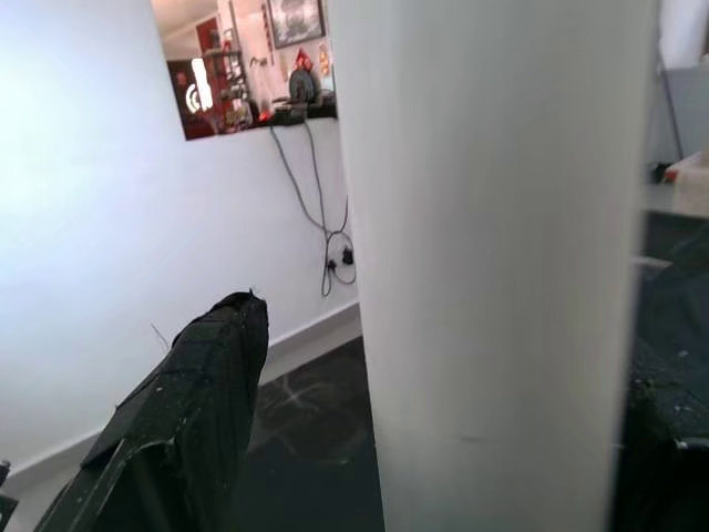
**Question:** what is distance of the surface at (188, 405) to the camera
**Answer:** Roughly 6.3 centimetres from the viewpoint.

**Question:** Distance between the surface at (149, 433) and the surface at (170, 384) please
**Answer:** It comes to 0.9 centimetres.

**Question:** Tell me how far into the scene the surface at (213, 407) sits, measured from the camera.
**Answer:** It's about 6.7 centimetres away.

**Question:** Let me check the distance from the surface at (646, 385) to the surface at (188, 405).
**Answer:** About 6.5 centimetres, straight-line.

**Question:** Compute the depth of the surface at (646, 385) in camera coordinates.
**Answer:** Approximately 6.4 centimetres.

